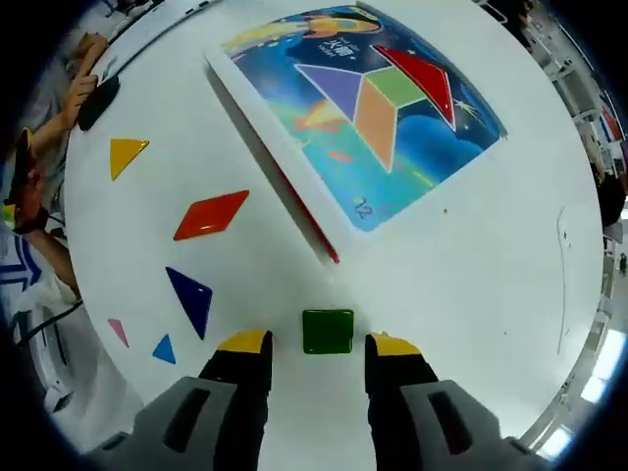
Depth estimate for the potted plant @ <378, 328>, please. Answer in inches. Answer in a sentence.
I can't tell, because I don't see any potted plant.
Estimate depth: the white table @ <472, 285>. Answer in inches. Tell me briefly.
Estimated at 4.9 in.
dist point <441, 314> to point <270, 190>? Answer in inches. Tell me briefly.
~5.7 in
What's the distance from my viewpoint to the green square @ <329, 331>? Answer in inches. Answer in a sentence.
I'd estimate 4.7 in.
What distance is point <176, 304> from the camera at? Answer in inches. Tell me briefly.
Roughly 4.7 in.
